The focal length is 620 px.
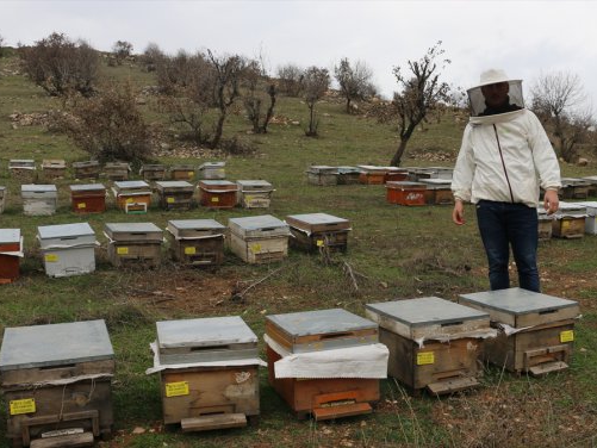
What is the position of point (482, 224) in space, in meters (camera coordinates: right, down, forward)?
(1.51, 0.00, 5.10)

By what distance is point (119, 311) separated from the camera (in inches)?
242

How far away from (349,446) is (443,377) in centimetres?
96

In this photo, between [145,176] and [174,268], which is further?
[145,176]

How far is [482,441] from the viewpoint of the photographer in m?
3.36

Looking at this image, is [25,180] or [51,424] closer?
[51,424]

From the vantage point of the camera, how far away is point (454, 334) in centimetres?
420

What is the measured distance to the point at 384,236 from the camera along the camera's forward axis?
35.3 feet

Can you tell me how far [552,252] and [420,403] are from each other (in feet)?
21.7

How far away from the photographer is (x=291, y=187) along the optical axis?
16.7 metres

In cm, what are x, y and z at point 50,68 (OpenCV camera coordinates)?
(-1358, -853, 3464)

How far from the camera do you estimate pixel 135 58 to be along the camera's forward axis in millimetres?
58477

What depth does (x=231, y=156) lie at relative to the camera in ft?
74.4

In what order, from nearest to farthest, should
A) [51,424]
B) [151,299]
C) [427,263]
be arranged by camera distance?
[51,424], [151,299], [427,263]

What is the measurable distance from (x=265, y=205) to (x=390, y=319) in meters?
8.89

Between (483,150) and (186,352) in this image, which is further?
(483,150)

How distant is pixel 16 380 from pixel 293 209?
10130 millimetres

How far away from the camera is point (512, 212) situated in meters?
4.94

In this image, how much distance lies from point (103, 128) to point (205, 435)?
52.2ft

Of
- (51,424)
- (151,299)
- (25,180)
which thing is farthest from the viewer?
(25,180)

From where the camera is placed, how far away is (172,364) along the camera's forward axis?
12.1ft

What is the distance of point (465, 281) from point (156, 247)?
12.9ft

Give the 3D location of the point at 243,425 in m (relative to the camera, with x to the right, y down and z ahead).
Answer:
(-0.33, 1.23, 3.82)
